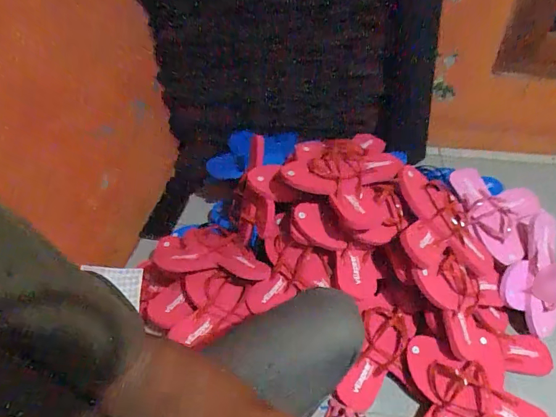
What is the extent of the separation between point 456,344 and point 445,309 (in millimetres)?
64

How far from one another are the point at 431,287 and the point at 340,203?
21.0cm

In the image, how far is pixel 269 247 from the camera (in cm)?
76.2

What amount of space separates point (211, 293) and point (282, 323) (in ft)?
1.112

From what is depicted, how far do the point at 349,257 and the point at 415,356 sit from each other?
0.211m

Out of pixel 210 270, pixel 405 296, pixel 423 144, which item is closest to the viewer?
pixel 405 296

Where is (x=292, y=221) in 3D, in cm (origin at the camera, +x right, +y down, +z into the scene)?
(2.8, 2.5, 71.3)

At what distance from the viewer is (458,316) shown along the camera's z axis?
636 millimetres

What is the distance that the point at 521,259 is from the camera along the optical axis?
29.66 inches

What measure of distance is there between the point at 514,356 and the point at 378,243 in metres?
0.336

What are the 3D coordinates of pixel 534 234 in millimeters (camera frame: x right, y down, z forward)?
(533, 55, 752)

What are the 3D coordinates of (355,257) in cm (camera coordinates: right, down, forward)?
(14.1, 8.9, 68.4)

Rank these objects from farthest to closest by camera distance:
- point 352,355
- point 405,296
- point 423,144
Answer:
point 423,144, point 405,296, point 352,355

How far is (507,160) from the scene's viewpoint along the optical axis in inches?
45.41

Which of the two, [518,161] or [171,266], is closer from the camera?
[171,266]

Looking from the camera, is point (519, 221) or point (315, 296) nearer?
point (315, 296)

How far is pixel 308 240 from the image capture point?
0.719m

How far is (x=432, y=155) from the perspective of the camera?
47.39 inches

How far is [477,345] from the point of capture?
2.139 feet

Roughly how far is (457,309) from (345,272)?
20.5cm

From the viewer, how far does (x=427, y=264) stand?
25.21 inches

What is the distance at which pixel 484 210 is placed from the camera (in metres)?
0.797
